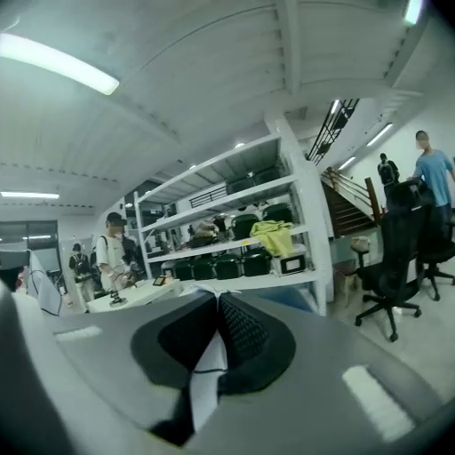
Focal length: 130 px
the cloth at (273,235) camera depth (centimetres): 100.6
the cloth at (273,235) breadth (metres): 0.269
